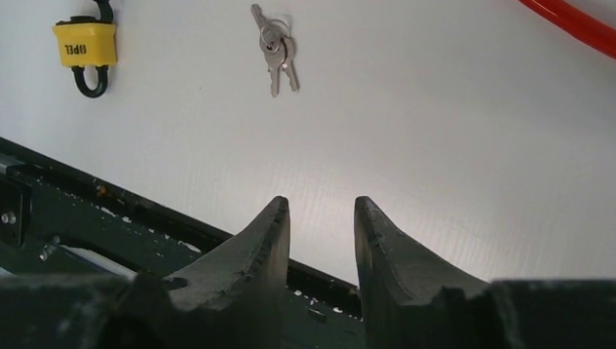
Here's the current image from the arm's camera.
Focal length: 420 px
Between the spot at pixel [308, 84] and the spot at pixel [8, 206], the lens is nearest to the spot at pixel [308, 84].
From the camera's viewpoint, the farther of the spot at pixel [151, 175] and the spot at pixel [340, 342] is the spot at pixel [151, 175].
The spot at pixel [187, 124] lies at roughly 0.344 m from the camera.
